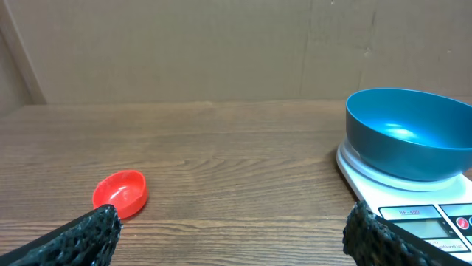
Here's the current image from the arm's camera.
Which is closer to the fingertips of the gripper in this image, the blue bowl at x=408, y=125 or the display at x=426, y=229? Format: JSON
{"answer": "display"}
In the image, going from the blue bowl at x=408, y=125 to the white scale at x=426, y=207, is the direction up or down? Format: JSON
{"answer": "down"}
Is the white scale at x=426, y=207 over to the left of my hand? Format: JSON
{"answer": false}
